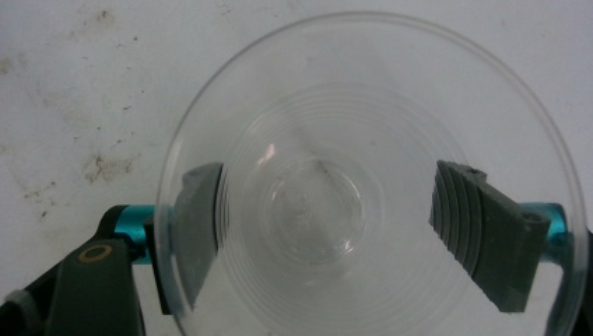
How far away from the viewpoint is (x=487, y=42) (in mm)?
156

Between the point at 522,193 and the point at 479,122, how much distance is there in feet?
0.12

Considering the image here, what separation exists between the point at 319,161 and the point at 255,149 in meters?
0.03

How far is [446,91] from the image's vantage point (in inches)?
5.75

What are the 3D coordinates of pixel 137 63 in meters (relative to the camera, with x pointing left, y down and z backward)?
(0.075, -0.050, -0.144)

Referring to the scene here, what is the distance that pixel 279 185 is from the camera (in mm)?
128

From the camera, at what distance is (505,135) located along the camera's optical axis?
144mm

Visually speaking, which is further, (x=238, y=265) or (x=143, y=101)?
(x=143, y=101)

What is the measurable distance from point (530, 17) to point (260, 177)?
0.540 ft

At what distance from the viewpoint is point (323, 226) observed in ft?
0.45

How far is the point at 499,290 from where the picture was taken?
2.70 inches

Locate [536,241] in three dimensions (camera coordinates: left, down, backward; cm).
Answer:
(-5.0, 1.5, -6.3)

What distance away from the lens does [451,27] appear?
156mm

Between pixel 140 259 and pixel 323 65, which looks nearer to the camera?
pixel 140 259

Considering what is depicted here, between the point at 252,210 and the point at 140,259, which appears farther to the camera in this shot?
the point at 252,210

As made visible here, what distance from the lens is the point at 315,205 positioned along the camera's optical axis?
0.14m

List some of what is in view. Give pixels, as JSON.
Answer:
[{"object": "clear plastic cup", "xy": [312, 216]}]

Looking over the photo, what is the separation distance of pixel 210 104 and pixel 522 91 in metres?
0.15
